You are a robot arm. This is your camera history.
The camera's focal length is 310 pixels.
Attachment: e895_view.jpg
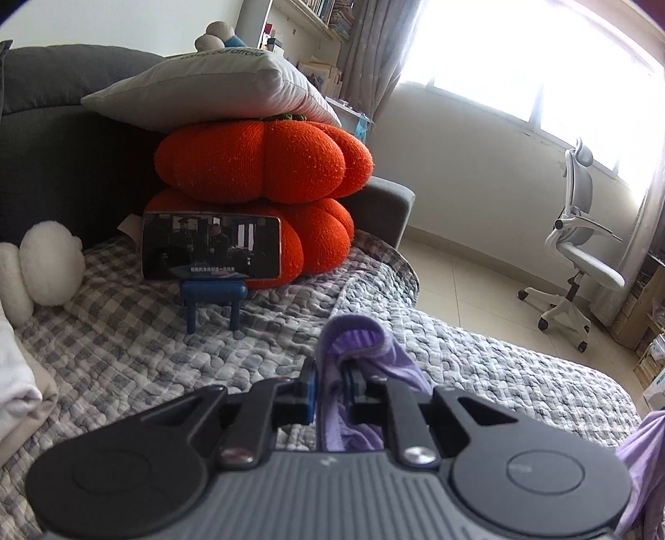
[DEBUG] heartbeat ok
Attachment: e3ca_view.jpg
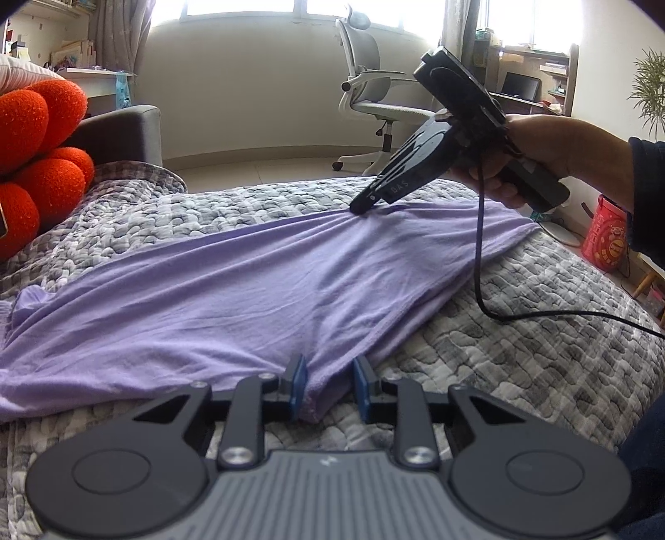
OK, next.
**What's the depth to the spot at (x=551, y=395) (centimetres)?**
about 15.7 cm

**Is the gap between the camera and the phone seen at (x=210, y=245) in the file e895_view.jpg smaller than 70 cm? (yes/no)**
yes

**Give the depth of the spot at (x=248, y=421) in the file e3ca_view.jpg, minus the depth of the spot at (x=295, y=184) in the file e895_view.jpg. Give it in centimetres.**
-30.9 cm

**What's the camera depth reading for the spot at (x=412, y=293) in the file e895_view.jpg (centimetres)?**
about 66.4 cm

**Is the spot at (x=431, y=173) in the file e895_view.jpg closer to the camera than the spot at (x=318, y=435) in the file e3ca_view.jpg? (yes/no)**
no

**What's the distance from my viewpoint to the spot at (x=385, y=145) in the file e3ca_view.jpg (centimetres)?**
about 170.6 cm

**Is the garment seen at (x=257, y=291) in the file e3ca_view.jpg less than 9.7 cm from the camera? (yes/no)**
no

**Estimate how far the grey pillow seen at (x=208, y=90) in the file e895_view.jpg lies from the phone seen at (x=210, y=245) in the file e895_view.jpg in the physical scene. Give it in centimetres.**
about 20.8 cm

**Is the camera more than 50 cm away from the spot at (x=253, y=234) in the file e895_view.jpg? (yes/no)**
no

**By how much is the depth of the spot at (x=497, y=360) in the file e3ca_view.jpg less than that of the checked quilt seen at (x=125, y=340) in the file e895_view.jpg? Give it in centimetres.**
11.3 cm

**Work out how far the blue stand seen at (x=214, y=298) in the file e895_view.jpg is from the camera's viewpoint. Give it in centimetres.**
about 32.0 cm

